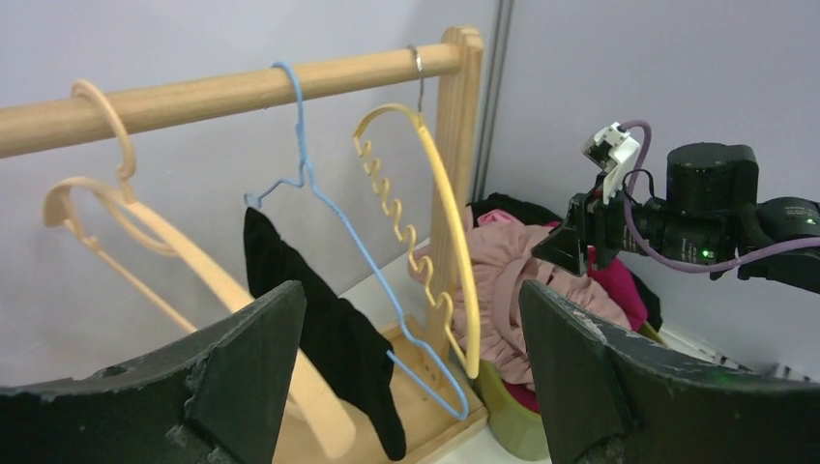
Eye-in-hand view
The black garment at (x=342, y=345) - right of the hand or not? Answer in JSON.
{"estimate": false}
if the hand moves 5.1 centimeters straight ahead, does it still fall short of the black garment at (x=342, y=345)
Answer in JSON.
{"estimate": true}
